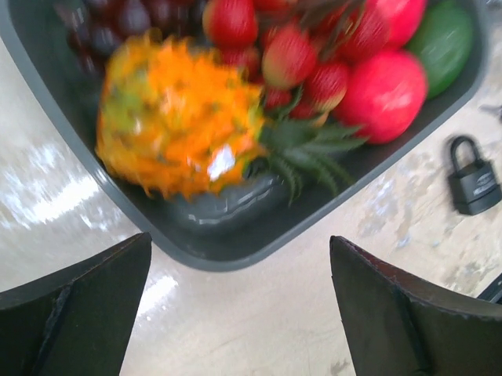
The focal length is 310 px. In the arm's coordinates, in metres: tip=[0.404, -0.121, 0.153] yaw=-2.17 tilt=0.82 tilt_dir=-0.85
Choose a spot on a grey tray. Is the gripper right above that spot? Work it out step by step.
Grey tray: at (225, 233)
Spot straight below the gripper: (207, 210)
Offset right in the picture ≈ 0.015 m
Offset up in the picture ≈ -0.018 m
Picture right, in the arm's axes = (cos(yaw), sin(yaw)) = (cos(-2.17), sin(-2.17)) = (-0.564, -0.826)
Picture up, in the arm's axes = (-sin(yaw), cos(yaw)) = (0.826, -0.564)
Move = offset right · picture right + offset up · picture up = 0.015 · (-0.564, -0.826) + (-0.018) · (0.826, -0.564) = (-0.023, -0.002) m
Goal = tip + move = (0.404, -0.121) + (-0.023, -0.002) = (0.381, -0.123) m
Distance to move = √((-0.023)² + (-0.002)²) = 0.023 m
Lined up (within 0.02 m)? 0.023 ≥ 0.02, so no
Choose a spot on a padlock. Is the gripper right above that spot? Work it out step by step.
Padlock: at (474, 187)
Spot straight below the gripper: (207, 210)
Offset right in the picture ≈ 0.299 m
Offset up in the picture ≈ 0.019 m
Picture right, in the arm's axes = (cos(yaw), sin(yaw)) = (cos(-2.17), sin(-2.17)) = (-0.564, -0.826)
Picture up, in the arm's axes = (-sin(yaw), cos(yaw)) = (0.826, -0.564)
Move = offset right · picture right + offset up · picture up = 0.299 · (-0.564, -0.826) + 0.019 · (0.826, -0.564) = (-0.153, -0.258) m
Goal = tip + move = (0.404, -0.121) + (-0.153, -0.258) = (0.251, -0.379) m
Distance to move = √((-0.153)² + (-0.258)²) = 0.300 m
Lined up (within 0.02 m)? 0.300 ≥ 0.02, so no
